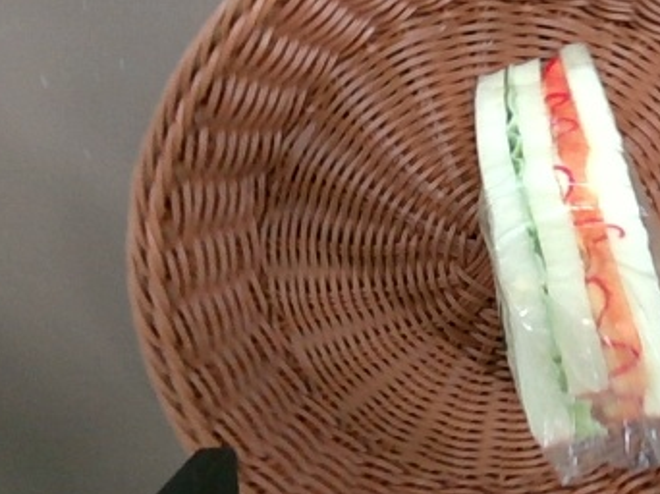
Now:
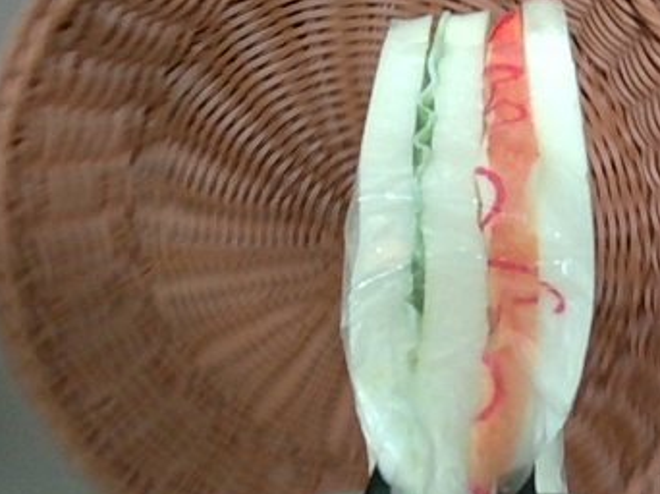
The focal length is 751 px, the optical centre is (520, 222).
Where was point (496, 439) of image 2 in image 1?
moved
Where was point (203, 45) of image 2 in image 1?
[316, 104]
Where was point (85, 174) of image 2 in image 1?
[222, 241]
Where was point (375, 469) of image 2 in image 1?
on the gripper
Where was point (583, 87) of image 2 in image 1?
out of view
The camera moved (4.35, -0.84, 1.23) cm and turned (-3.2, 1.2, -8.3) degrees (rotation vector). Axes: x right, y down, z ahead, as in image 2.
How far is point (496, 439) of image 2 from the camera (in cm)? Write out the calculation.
Same point in image 1: it moved, so can't triangulate
Depth by eye ≈ 13.1 cm
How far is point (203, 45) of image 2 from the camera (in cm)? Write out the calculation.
Same point in image 1: (316, 104)
Lens distortion: small
Without the rotation = (316, 104) rotated by (3.2, -1.2, 8.3) degrees = (319, 30)
Parallax in x = 319 - 203 = 116 px
Pixels from centre = 319 - 520 = -201 px
Depth = (focal length · move right - pixels from centre · move ahead) / parallax = (751 · 4.35 - (-201) · 1.23) / 116 = (3266.85 - (-247.23)) / 116 = 3514.08 / 116 = 30.3 cm
